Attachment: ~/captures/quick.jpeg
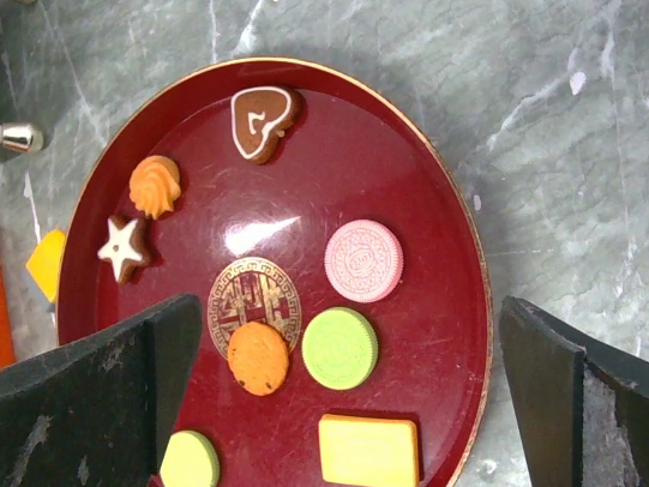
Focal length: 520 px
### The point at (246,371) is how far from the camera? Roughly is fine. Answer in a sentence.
It's roughly 318 millimetres from the lens.

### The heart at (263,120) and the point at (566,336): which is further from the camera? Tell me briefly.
Farther: the heart at (263,120)

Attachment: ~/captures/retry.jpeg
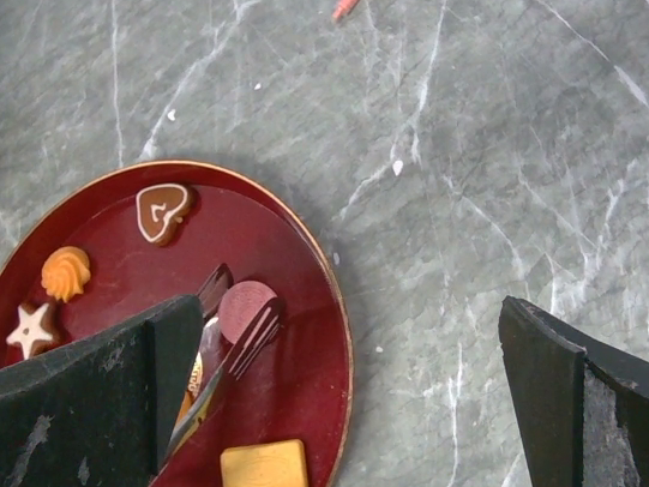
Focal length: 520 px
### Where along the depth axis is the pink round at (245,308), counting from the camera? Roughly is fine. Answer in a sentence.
I'd estimate 360 millimetres.

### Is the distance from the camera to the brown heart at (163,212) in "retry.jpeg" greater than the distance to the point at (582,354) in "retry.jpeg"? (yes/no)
Yes

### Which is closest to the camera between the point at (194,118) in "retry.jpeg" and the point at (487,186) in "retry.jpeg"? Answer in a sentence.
It's the point at (487,186) in "retry.jpeg".

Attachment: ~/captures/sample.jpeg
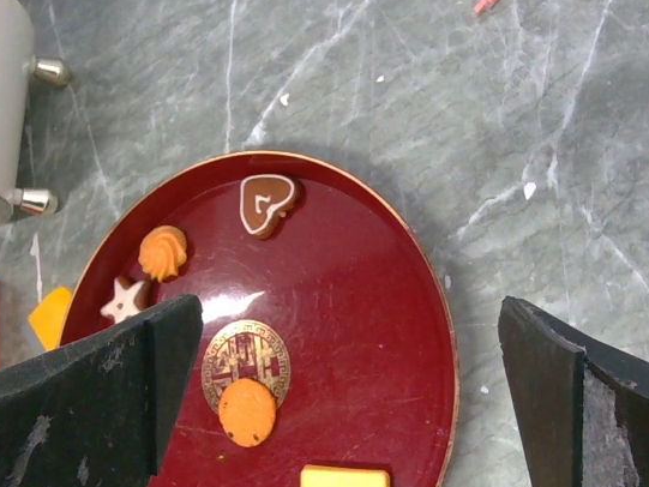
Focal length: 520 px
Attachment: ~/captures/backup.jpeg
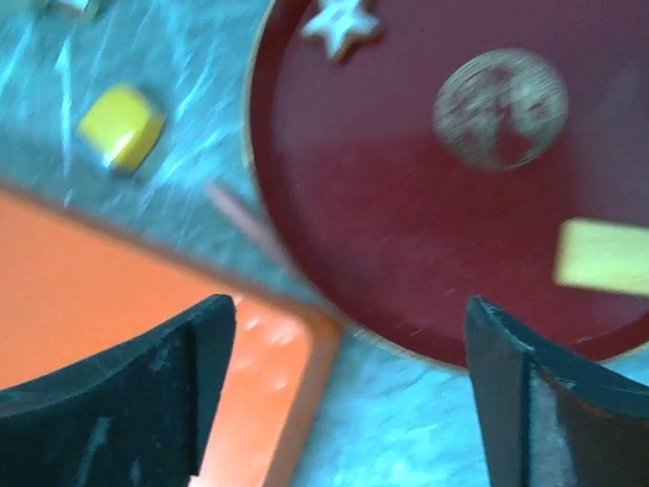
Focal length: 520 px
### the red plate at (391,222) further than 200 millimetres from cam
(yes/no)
Yes

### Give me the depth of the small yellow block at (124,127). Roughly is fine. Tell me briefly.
Looks like 350 millimetres.

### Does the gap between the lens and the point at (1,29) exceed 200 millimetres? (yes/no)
Yes

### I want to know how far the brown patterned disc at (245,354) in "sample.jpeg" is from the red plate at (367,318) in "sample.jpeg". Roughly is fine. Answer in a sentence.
It's about 92 millimetres.

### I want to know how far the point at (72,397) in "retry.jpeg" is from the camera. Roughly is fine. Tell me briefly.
89 millimetres, roughly.

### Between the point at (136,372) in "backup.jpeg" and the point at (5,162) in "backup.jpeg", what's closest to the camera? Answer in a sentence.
The point at (136,372) in "backup.jpeg" is nearer the lens.

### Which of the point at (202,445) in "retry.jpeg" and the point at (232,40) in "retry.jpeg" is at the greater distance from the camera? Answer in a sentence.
The point at (232,40) in "retry.jpeg" is more distant.

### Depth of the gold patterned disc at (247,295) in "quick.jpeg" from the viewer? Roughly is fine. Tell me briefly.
Depth: 327 millimetres.

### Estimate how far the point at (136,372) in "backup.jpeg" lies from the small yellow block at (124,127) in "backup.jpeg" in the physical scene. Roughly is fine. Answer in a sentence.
It comes to 291 millimetres.

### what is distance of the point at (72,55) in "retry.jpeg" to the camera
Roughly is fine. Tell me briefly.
Approximately 482 millimetres.

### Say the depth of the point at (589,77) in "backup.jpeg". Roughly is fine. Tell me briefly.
286 millimetres, roughly.

